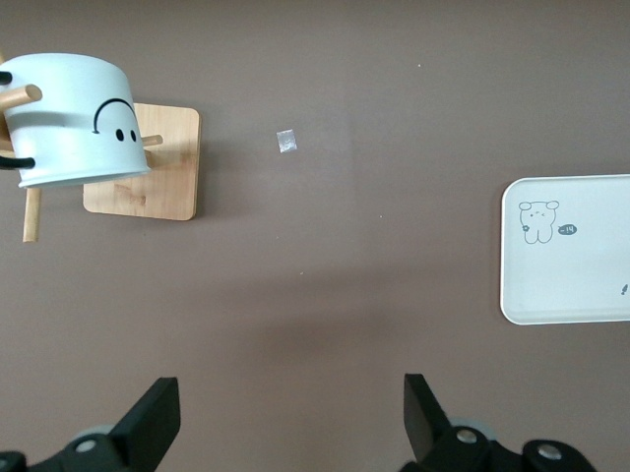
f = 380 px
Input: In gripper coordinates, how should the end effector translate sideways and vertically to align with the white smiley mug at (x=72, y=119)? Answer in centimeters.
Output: It's 16.5 centimeters to the left and 13.9 centimeters up.
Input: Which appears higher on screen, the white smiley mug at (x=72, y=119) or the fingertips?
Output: The white smiley mug at (x=72, y=119) is higher in the shot.
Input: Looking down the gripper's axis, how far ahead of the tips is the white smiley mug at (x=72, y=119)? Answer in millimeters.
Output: I'd say 117 millimeters.
